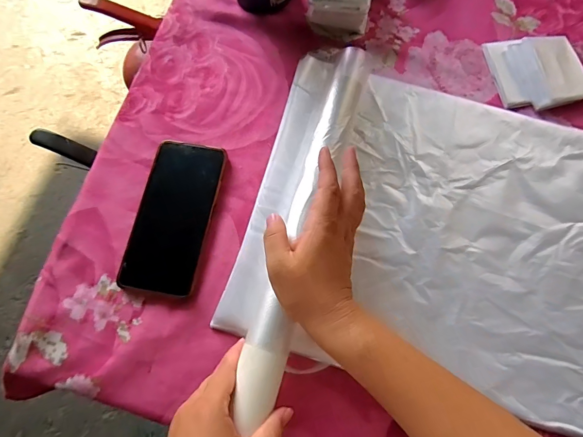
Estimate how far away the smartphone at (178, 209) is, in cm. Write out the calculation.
Edges: (191, 143), (150, 293)
Actual size parallel to the image plane ≈ 16.0 cm
Size in the image = √((191 - 150)² + (293 - 143)²) = 156 px
Focal length ≈ 350 px
Depth = focal length × actual size / size in the image = 350 × 16.0 / 156 = 35.9 cm
